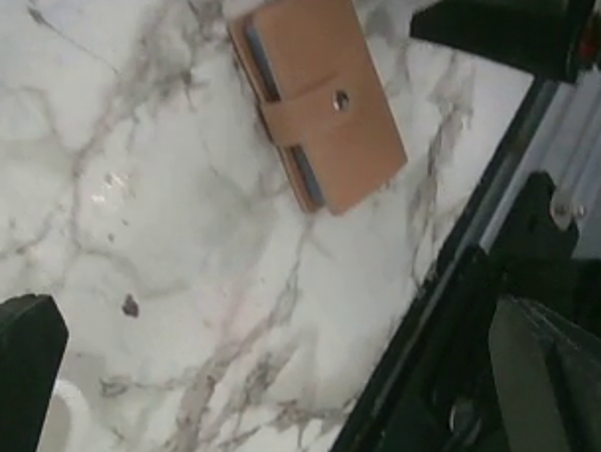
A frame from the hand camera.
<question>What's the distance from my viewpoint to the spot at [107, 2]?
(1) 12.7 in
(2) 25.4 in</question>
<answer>(1)</answer>
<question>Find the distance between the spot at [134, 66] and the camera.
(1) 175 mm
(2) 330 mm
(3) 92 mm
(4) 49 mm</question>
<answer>(2)</answer>
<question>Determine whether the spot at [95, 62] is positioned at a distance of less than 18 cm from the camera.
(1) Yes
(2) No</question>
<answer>(2)</answer>
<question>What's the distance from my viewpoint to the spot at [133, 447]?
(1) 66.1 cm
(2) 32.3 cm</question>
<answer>(2)</answer>
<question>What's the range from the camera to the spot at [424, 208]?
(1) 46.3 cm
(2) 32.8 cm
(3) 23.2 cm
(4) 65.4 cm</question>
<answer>(1)</answer>
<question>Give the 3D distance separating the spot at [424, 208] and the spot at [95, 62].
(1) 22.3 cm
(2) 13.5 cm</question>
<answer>(1)</answer>
